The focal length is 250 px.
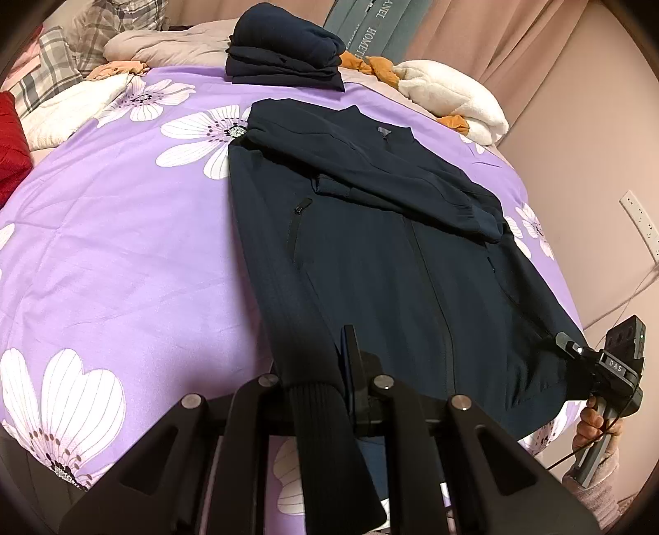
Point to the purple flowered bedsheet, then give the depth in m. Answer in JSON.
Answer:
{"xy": [124, 255], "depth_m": 0.180}

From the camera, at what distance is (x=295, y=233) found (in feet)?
0.838

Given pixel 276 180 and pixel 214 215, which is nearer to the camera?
pixel 214 215

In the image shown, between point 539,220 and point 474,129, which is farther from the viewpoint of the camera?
point 539,220

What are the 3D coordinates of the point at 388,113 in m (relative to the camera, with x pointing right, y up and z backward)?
(0.168, 0.446, -0.614)

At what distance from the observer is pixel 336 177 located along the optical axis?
316mm

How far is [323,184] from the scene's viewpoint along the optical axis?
309 millimetres

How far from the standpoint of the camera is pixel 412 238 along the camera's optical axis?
1.079ft

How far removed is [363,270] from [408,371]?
0.361 feet

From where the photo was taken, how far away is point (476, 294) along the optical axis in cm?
30.3

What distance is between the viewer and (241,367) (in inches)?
6.70

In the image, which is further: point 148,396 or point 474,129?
point 474,129

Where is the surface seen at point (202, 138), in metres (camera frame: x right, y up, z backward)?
(-0.195, 0.198, -0.314)

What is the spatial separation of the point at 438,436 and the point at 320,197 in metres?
0.288

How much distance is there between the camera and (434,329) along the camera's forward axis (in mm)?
244

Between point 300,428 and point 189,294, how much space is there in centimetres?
16.8

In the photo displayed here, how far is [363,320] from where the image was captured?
8.69 inches

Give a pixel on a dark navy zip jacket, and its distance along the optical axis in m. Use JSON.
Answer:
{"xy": [371, 255], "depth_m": 0.277}

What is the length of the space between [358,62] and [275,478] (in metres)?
1.189
